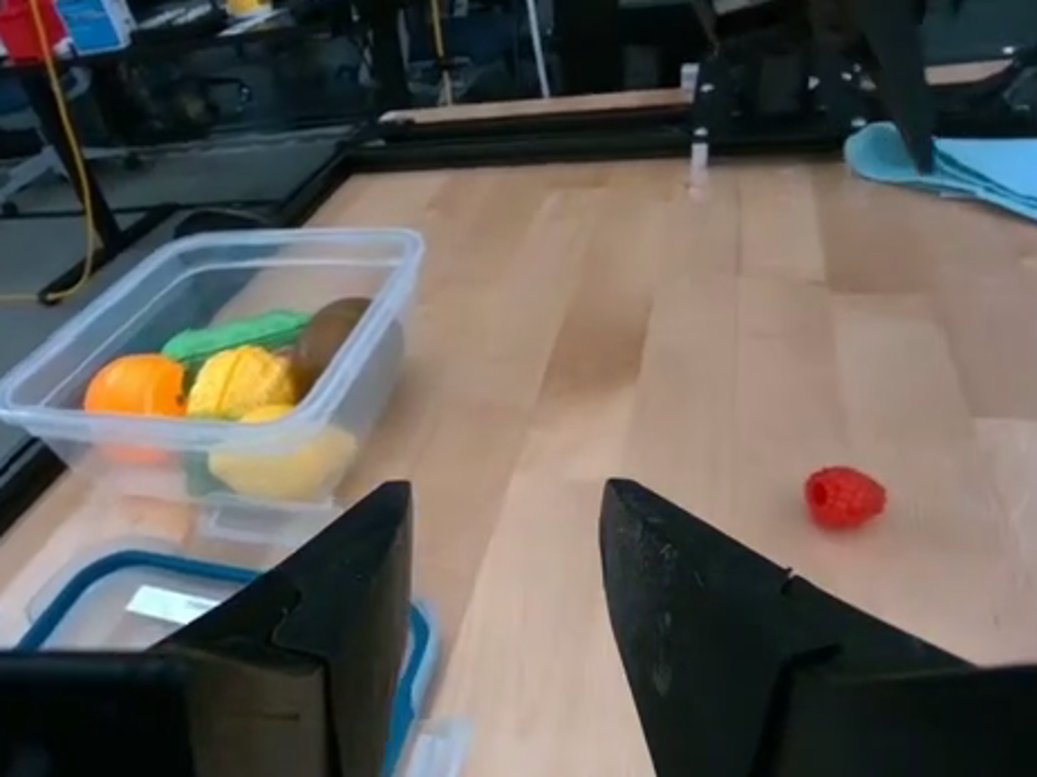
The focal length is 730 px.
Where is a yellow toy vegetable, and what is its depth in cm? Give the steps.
Pixel: (243, 381)
Opposite edges: (192, 392), (290, 370)
Size in the image = √((290 - 192)² + (392 - 370)²) = 100 px
True size ≈ 4.7 cm
Distance from the camera = focal length × true size / size in the image = 730 × 4.7 / 100 = 34.3 cm
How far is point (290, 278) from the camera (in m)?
0.424
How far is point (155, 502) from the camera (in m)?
0.346
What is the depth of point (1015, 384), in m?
0.313
